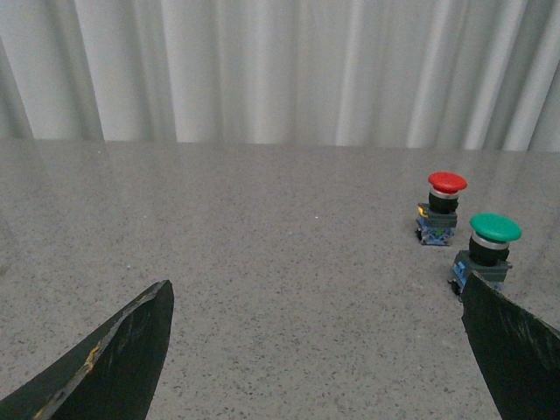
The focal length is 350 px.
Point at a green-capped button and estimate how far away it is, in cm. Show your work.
Location: (496, 227)
Endpoints: (472, 227), (519, 227)
Size in pixels = 519 - 472 = 47 px
Actual size ≈ 3.6 cm
Depth = focal length * actual size / size in pixels = 350 * 3.6 / 47 = 26.8 cm
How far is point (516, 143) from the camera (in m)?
0.670
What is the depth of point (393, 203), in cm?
47.2
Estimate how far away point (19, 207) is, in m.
0.457
